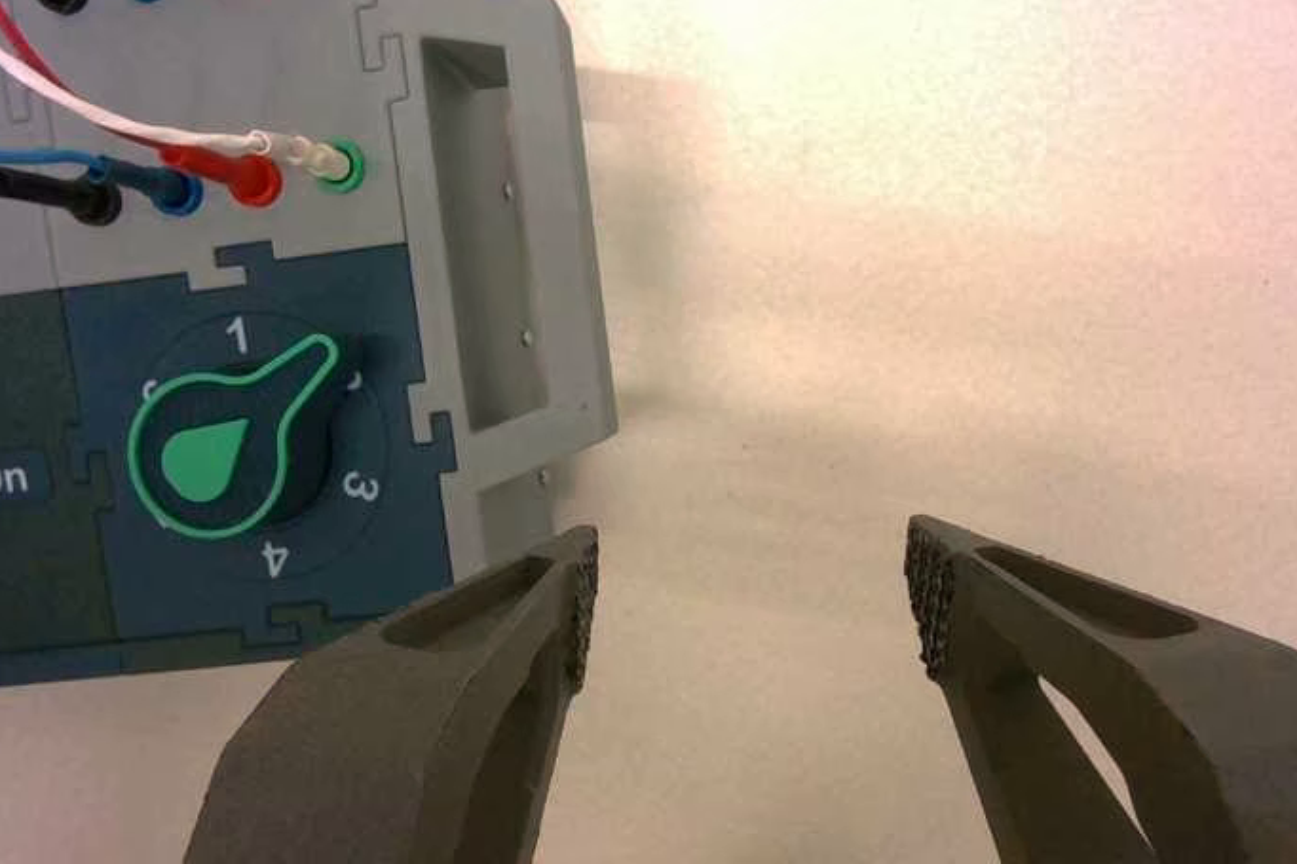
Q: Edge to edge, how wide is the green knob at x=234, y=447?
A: around 5.2 centimeters
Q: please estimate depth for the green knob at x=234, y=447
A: around 19.9 centimeters
